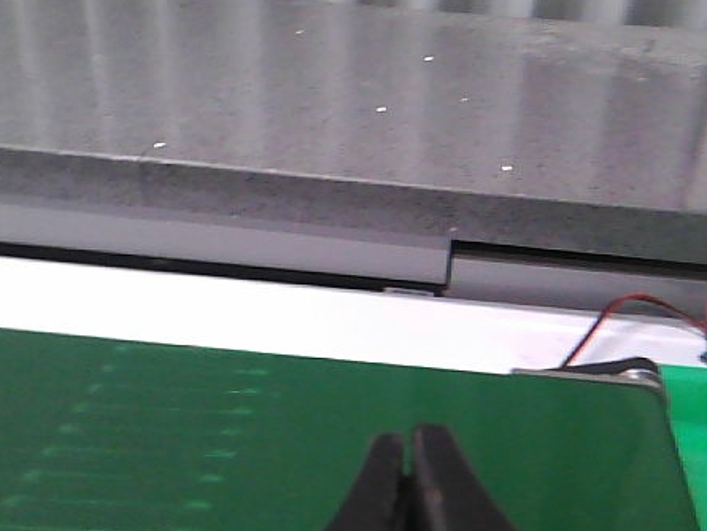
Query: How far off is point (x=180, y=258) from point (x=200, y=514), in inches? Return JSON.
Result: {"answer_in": 13.1}
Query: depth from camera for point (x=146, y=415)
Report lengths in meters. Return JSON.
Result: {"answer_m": 0.369}
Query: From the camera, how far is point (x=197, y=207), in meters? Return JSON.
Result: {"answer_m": 0.583}
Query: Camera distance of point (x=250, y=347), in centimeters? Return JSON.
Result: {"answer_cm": 53.4}
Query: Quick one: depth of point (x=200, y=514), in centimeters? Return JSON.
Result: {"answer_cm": 31.7}
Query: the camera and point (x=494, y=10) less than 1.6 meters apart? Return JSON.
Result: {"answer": true}
